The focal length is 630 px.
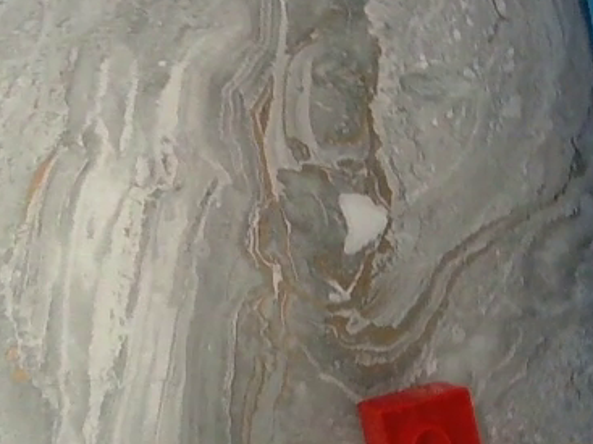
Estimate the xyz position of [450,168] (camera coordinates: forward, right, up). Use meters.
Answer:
(0.241, 0.056, 0.020)

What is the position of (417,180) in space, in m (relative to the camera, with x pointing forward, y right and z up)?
(0.237, 0.044, 0.015)

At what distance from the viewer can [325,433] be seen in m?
0.22

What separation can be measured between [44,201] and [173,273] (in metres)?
0.05

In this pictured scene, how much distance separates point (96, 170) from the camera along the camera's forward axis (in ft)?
0.69

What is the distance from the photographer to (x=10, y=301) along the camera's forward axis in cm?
19.6

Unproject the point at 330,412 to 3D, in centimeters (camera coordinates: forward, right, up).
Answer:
(21.8, 1.1, -6.6)

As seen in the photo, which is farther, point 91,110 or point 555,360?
point 555,360

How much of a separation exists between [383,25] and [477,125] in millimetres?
52

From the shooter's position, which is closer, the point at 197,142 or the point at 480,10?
the point at 197,142

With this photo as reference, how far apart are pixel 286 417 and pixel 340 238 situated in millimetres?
65

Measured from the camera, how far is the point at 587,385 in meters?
0.24

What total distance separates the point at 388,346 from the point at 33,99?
150mm

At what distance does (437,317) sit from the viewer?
0.761 feet

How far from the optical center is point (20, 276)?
19.8 cm

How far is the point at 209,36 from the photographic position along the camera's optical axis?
22.5 centimetres

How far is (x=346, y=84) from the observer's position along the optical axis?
0.23 metres

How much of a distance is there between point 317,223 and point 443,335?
0.06 metres

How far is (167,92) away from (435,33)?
0.344 feet

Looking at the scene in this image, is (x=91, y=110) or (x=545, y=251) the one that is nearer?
(x=91, y=110)

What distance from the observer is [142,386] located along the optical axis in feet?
0.67
